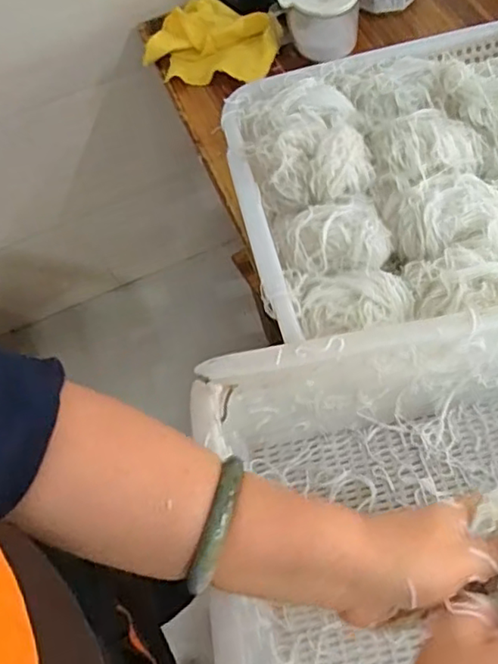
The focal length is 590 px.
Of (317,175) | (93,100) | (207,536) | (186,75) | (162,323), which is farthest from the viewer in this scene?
(162,323)

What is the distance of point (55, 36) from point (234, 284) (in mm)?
747

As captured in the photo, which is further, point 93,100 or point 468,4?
point 93,100

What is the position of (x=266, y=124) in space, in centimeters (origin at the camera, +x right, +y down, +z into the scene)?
(1.8, -21.5, 59.3)

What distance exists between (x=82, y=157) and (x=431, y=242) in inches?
30.65

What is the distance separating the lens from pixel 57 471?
0.315 metres

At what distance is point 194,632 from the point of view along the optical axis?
1.210 meters

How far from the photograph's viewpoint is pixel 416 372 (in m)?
0.480

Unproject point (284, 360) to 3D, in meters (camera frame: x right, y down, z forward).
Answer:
(0.027, 0.020, 0.441)

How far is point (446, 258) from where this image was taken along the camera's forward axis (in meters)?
0.509

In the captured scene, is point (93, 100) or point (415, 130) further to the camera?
point (93, 100)

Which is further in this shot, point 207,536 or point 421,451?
point 421,451

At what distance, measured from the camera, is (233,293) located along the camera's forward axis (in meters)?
1.478

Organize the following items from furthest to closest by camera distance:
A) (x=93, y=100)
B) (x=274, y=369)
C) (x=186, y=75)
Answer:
(x=93, y=100) → (x=186, y=75) → (x=274, y=369)

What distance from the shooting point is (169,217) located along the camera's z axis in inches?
52.26

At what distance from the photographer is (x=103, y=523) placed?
0.320m

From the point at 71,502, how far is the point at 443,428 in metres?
0.375

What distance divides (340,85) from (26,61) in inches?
20.77

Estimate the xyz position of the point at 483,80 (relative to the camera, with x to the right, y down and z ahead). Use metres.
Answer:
(0.243, -0.260, 0.570)

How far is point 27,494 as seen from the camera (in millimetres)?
313

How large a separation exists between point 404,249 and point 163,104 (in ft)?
2.100

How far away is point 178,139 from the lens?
1.099 m

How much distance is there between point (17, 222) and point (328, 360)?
3.094 feet
